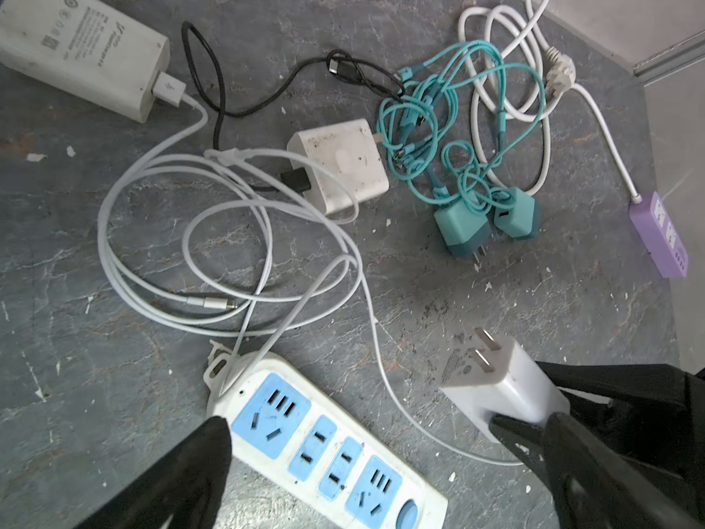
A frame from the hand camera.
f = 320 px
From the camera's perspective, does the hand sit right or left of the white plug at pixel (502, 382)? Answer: Left
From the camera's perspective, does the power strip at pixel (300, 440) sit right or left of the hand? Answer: Left
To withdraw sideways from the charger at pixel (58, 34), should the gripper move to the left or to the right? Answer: Right
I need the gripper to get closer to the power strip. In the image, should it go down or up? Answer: Down
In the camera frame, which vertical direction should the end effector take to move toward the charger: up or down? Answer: Up
